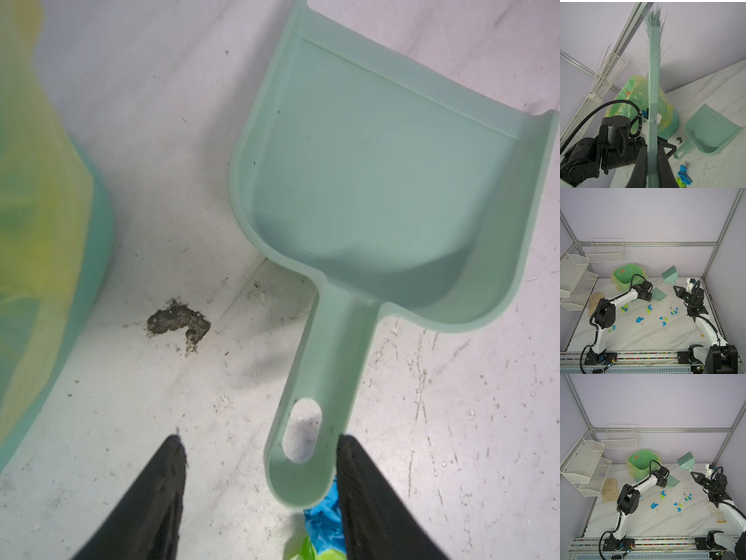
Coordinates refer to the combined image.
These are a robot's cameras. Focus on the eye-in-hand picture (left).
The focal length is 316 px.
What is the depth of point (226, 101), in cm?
16.6
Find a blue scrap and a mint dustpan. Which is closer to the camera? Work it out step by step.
Blue scrap: pixel (323, 521), depth ≈ 14.5 cm
Mint dustpan: pixel (381, 194), depth ≈ 16.7 cm
Depths: 14.5 < 16.7
Closer to the camera: blue scrap
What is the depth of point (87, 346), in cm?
16.3
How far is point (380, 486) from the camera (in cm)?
7.5
